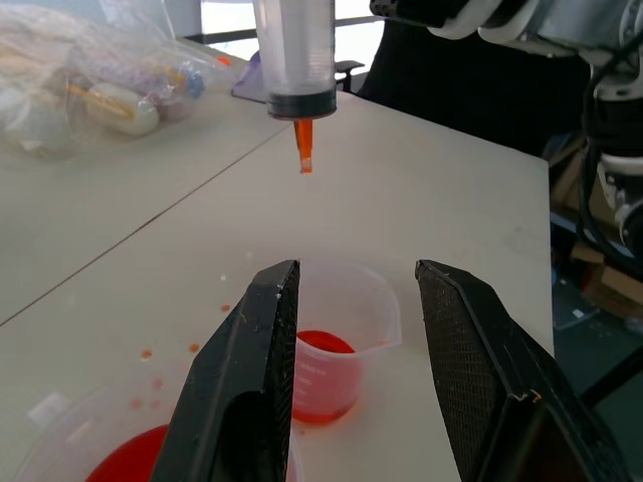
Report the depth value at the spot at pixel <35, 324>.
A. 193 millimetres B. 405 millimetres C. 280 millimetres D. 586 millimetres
C.
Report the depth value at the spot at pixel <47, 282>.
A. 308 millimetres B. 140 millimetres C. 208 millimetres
A.
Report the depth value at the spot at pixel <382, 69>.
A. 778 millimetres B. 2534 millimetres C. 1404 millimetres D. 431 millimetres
A.
